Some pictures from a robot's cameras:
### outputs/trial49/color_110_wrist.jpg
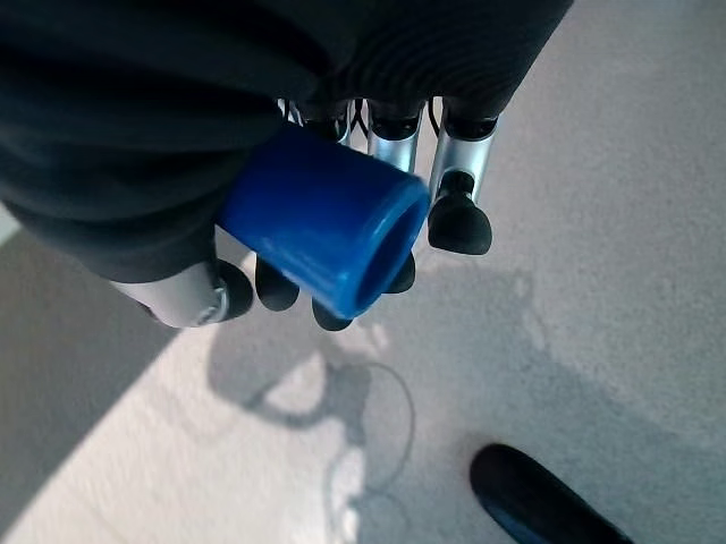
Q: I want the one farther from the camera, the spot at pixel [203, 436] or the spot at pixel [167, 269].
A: the spot at pixel [203, 436]
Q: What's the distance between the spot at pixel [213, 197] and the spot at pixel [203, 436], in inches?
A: 14.6 inches
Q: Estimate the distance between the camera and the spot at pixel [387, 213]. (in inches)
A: 3.0 inches
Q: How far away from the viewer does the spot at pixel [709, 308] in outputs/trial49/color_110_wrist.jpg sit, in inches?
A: 17.0 inches
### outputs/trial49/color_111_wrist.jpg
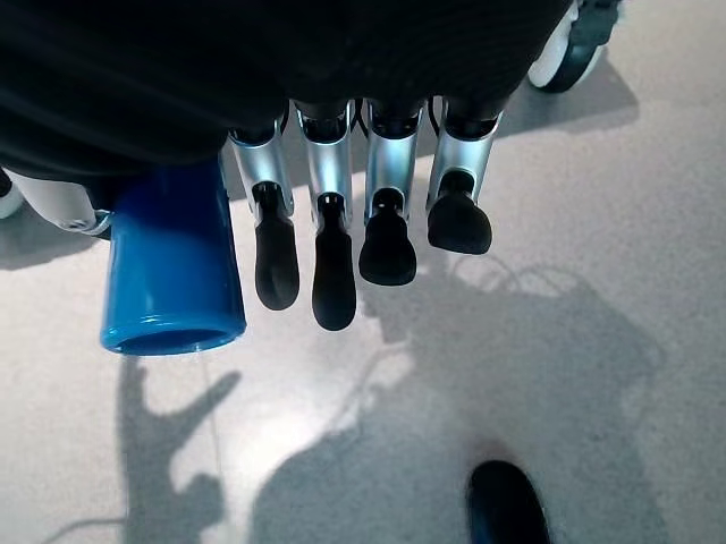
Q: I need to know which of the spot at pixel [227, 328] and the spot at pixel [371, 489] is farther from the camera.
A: the spot at pixel [371, 489]
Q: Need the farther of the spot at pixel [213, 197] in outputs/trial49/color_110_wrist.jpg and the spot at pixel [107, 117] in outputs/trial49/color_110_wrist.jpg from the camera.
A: the spot at pixel [213, 197] in outputs/trial49/color_110_wrist.jpg
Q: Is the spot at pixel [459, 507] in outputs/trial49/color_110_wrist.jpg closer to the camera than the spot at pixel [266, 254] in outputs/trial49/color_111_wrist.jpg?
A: no
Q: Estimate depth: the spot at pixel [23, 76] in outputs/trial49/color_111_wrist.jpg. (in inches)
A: 2.5 inches
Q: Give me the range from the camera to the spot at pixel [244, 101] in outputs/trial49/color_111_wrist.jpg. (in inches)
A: 3.1 inches
